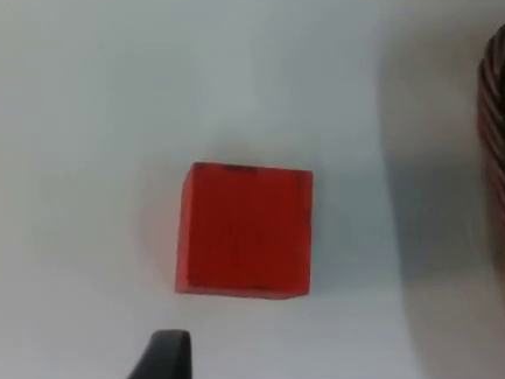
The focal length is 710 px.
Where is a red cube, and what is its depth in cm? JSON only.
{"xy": [246, 216], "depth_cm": 27.7}
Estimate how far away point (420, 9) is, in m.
0.363
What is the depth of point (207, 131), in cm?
33.5
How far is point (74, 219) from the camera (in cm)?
31.8
